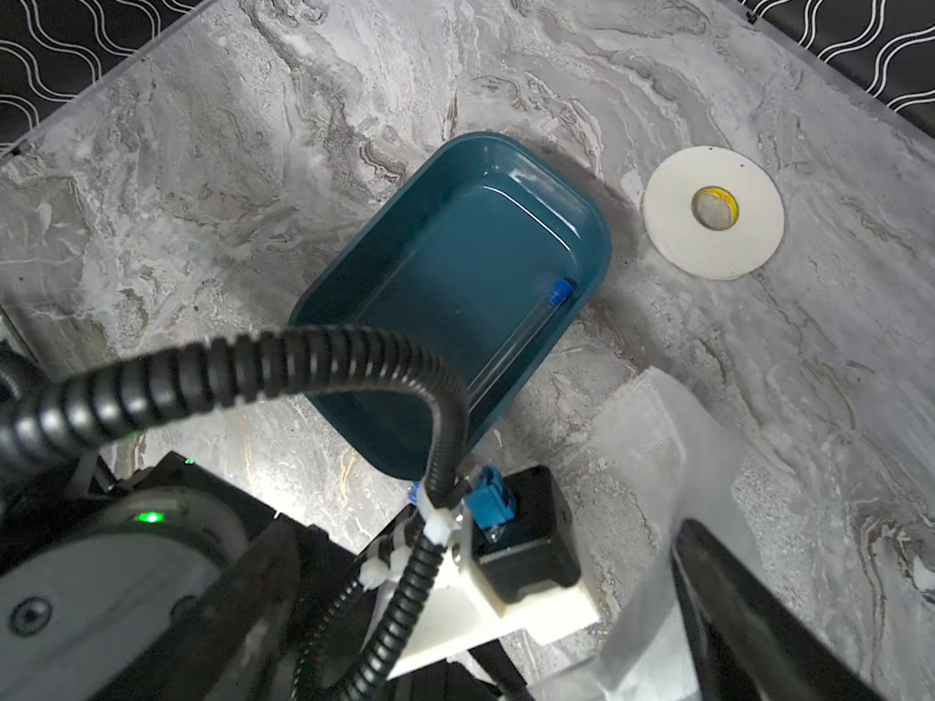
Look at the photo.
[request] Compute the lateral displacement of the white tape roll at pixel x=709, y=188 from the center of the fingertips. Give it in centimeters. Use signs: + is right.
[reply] 20.1
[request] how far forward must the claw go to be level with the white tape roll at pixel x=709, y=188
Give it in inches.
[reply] 14.2
